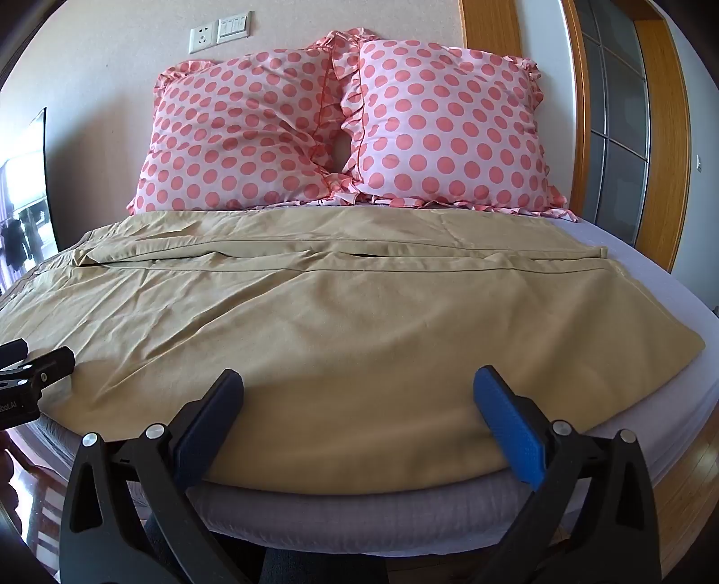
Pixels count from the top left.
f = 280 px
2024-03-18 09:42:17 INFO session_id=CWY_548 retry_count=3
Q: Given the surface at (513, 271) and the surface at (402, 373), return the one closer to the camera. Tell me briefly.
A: That would be the surface at (402, 373).
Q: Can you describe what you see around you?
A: I'm facing a bed with a pale greyish-purple sheet, and a large piece of plain tan fabric is spread across it. Two frilly polka-dot pillows are propped against the wall at the far end, below a socket and a switch panel. There is a wood-framed doorway with dark glass panes on the right, and part of a screen on the left.
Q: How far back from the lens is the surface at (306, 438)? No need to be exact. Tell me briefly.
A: It's about 92 millimeters away.
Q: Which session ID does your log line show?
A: The session ID in the log line is CWY_548.
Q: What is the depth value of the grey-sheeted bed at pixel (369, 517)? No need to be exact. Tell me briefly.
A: Depth: 66 millimeters.
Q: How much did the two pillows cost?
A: I can't tell what the pillows cost just from looking at them.
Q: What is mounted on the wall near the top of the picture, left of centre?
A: It's a white power socket with a switch panel beside it.
